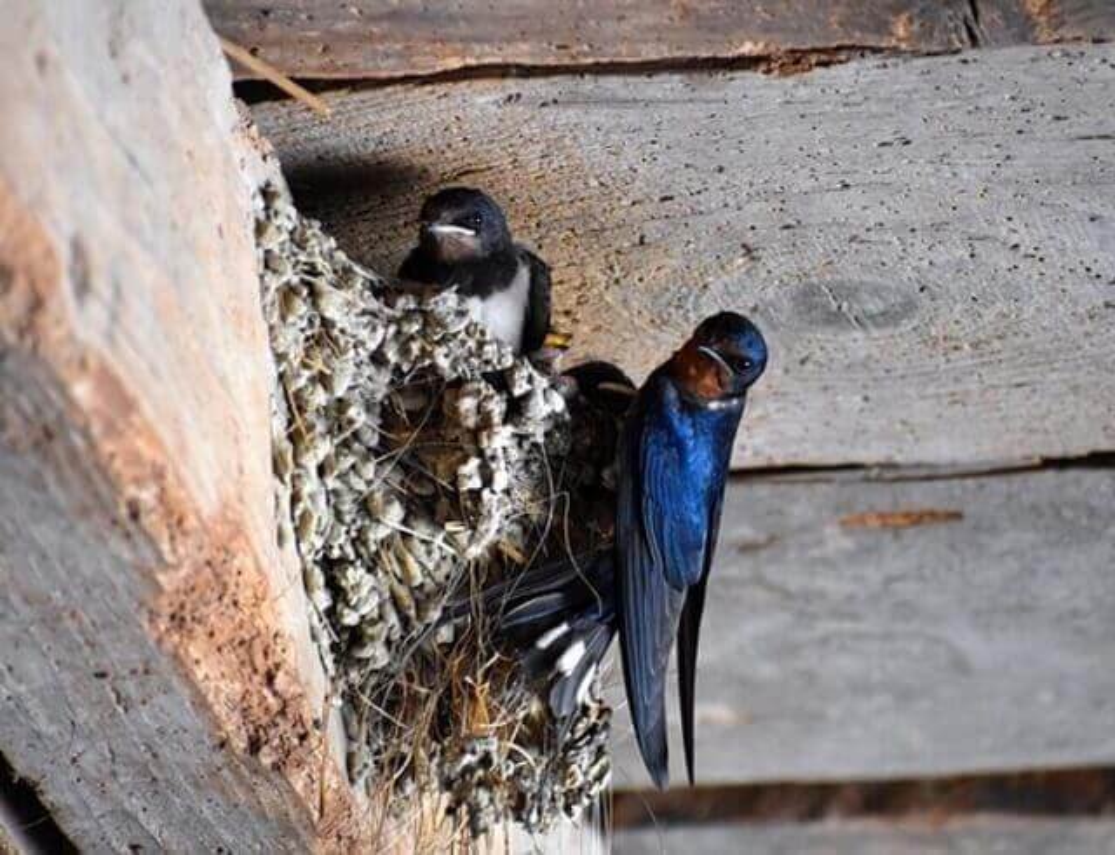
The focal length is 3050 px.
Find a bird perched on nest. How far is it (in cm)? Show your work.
Position in the image: (645, 538)
Edge pixels: (561, 720), (722, 312)
Span in the image = sqrt((722 - 561)^2 + (720 - 312)^2) = 439 px
True span: about 13.0 cm
Depth = focal length * true span / span in the image = 3050 * 13.0 / 439 = 90.3 cm
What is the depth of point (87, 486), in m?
0.67
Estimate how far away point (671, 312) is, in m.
0.95
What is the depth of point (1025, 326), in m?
0.95
